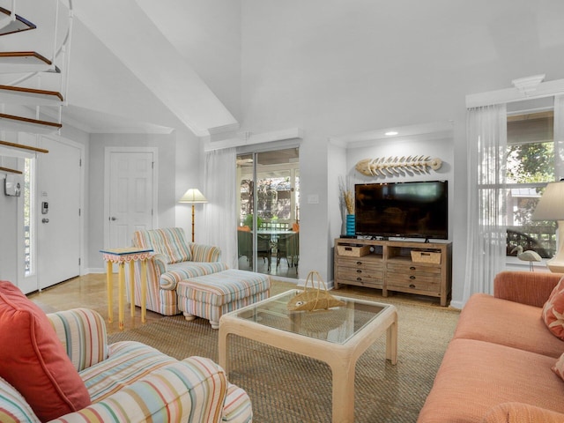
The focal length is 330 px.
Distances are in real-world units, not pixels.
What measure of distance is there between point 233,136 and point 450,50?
321 cm

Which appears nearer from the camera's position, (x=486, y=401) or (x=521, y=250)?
(x=486, y=401)

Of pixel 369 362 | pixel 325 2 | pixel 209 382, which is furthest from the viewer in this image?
pixel 325 2

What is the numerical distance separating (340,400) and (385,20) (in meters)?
4.09

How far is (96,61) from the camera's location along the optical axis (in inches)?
181

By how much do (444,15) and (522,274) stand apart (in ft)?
9.51

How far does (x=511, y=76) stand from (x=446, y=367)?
3.17 metres

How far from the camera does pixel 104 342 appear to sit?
1.50 metres

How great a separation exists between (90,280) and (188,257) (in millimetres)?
2003

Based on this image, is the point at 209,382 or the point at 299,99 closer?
the point at 209,382

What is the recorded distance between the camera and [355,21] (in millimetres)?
4172

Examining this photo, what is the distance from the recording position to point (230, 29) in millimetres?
5125

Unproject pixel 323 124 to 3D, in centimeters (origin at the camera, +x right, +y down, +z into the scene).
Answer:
(56, -116, 444)

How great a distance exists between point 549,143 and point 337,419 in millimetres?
3421

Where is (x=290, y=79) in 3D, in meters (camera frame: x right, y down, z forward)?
(0.12, -1.89, 4.75)

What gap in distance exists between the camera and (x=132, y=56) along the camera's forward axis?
471 cm

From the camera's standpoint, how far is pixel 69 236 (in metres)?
5.00

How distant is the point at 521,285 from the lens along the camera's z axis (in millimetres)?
2197

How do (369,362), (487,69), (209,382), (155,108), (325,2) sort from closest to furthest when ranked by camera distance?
1. (209,382)
2. (369,362)
3. (487,69)
4. (325,2)
5. (155,108)

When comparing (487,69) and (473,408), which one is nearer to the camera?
(473,408)

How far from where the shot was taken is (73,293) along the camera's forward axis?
4246mm

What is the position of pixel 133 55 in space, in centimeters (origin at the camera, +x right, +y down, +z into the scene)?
(-209, -219, 468)

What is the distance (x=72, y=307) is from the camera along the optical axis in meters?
3.63
